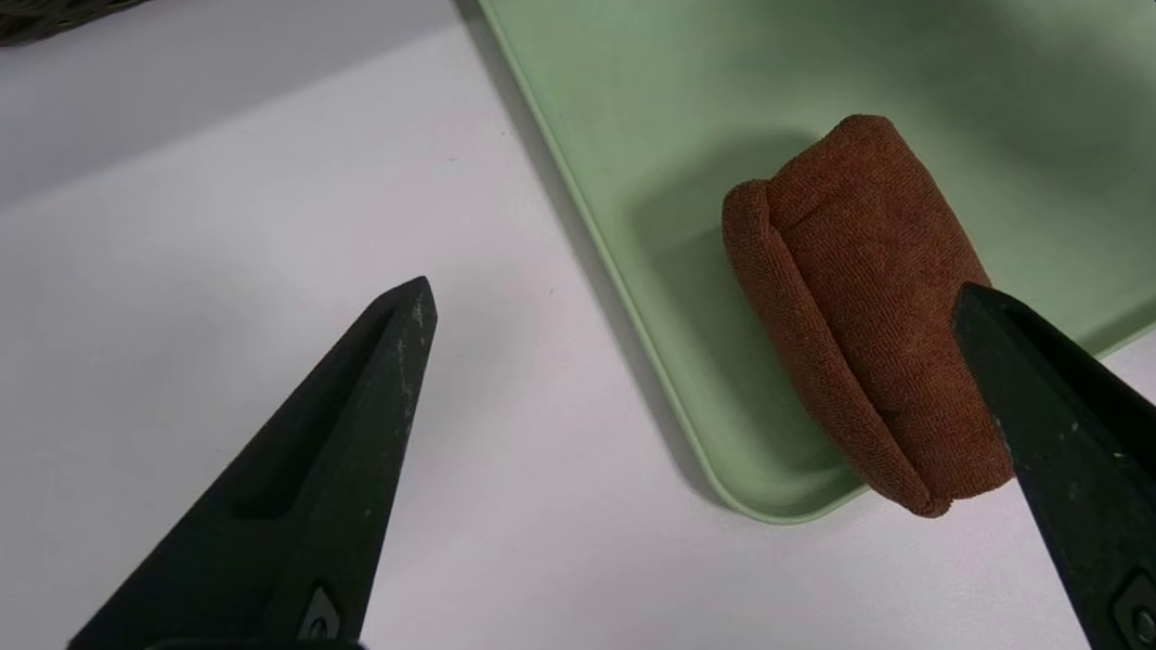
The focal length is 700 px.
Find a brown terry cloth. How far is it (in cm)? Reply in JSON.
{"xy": [851, 250], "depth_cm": 21.4}
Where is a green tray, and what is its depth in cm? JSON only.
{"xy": [1115, 120], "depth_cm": 30.1}
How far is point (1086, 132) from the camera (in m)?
0.299
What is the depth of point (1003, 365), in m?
0.106
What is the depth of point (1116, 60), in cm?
30.3
